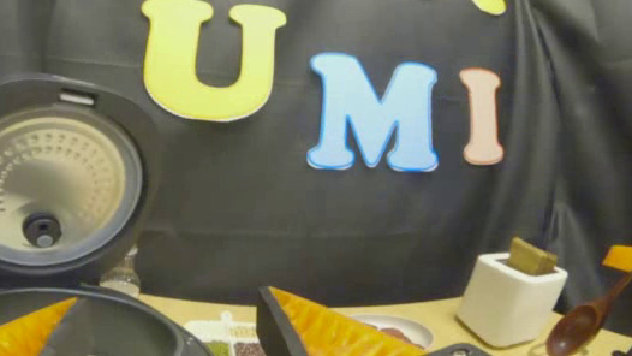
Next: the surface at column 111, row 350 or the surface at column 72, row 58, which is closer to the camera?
the surface at column 111, row 350
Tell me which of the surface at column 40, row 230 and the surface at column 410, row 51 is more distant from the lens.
the surface at column 410, row 51
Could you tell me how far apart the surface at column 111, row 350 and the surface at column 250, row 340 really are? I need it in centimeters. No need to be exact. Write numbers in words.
twenty-nine centimetres
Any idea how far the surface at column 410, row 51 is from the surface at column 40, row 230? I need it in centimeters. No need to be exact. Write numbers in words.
one hundred one centimetres
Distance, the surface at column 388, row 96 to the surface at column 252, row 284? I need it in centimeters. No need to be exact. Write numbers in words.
sixty-three centimetres
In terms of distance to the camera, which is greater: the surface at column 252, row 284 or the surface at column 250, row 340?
the surface at column 252, row 284
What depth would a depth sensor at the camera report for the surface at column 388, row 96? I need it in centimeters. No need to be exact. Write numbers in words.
one hundred centimetres
